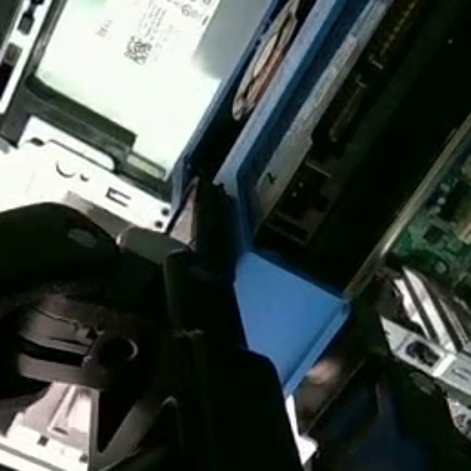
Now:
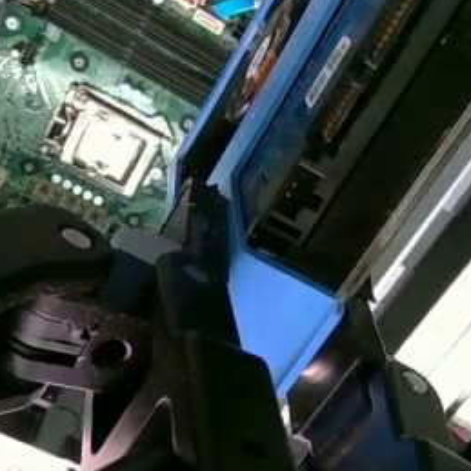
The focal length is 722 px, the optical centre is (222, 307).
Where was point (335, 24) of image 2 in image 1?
moved
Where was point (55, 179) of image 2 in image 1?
hidden
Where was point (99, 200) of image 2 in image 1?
hidden
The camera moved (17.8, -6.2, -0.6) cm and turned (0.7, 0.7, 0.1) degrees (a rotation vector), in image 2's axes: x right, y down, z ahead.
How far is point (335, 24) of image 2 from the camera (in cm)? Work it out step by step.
Match in image 1: it moved, so can't triangulate
Estimated depth ≈ 14.3 cm
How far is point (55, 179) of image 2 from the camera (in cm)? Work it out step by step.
Match in image 1: hidden, so can't triangulate
Estimated depth ≈ 46.2 cm
